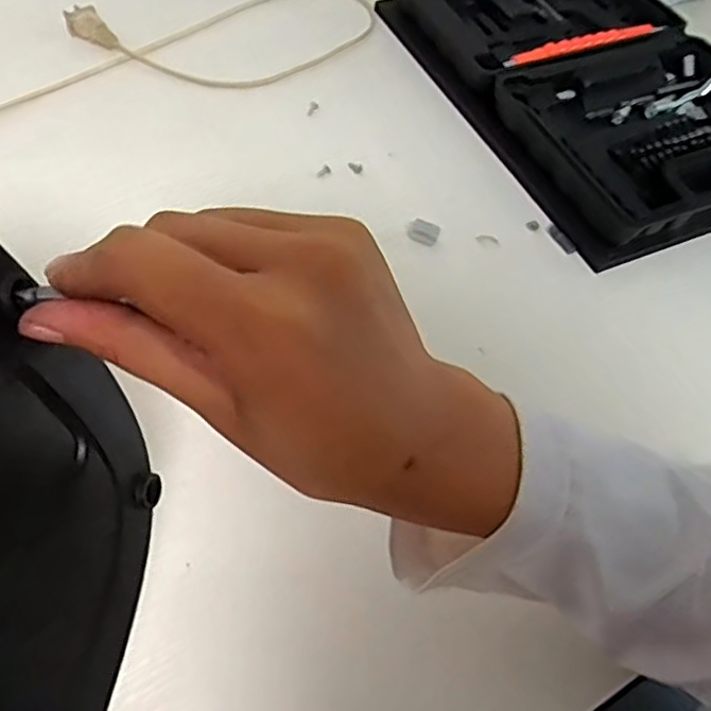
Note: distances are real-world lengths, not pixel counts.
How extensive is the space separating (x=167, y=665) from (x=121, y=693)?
0.021 m

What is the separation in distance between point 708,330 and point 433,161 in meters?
0.543

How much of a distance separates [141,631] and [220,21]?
0.496 metres

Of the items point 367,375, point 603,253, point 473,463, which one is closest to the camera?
point 367,375

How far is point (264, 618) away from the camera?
334 millimetres

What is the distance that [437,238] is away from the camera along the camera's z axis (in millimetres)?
450

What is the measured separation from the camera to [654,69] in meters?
0.538

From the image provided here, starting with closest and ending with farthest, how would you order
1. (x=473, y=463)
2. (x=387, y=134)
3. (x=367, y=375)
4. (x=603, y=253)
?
(x=367, y=375) < (x=473, y=463) < (x=603, y=253) < (x=387, y=134)

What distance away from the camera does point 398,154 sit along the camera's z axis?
0.493m

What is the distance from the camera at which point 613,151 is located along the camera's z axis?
18.49 inches

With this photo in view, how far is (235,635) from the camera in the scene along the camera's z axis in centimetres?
32.7

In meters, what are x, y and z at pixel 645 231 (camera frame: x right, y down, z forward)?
(0.189, -0.083, 0.434)

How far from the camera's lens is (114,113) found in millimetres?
493

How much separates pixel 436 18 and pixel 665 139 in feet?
0.700

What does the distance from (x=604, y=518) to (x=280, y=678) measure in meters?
0.179

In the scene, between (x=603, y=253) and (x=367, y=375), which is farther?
(x=603, y=253)

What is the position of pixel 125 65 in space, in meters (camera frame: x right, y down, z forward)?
(-0.189, -0.239, 0.514)

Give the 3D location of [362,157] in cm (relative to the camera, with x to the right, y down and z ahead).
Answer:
(0.5, -15.1, 48.7)

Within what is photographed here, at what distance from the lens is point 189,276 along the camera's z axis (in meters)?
0.152

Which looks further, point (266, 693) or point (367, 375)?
point (266, 693)

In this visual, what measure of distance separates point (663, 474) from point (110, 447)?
0.199 m

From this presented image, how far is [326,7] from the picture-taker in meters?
0.584

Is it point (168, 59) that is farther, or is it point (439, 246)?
point (168, 59)
